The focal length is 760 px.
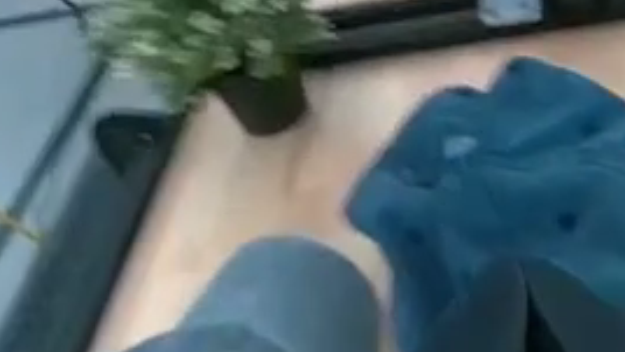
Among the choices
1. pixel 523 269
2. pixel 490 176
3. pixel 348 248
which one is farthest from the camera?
pixel 348 248

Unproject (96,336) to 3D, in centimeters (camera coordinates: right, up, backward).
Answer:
(-14.8, -11.3, -56.7)

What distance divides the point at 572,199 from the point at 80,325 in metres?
0.365

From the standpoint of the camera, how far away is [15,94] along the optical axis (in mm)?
2704

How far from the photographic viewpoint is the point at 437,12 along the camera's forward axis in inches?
27.32

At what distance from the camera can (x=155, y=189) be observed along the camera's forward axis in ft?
2.166

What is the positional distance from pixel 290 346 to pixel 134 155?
0.988 feet

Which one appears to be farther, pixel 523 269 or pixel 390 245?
pixel 390 245

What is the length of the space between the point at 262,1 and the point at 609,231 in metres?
0.298

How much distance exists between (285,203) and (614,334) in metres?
0.526

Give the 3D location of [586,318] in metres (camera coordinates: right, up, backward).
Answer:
(0.030, -0.016, -0.080)

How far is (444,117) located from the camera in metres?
0.415

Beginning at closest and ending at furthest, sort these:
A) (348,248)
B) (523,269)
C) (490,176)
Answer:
(523,269) → (490,176) → (348,248)

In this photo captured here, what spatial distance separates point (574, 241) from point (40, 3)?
3.118m

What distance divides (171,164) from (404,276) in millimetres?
361

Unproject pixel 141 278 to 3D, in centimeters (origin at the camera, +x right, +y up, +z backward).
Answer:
(-12.4, -7.6, -59.3)

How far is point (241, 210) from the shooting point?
1.997 feet

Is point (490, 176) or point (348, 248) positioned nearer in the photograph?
point (490, 176)

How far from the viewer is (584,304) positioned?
0.276 feet

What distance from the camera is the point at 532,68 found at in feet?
1.353

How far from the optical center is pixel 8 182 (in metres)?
2.351

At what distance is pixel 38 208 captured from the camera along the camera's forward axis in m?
2.209
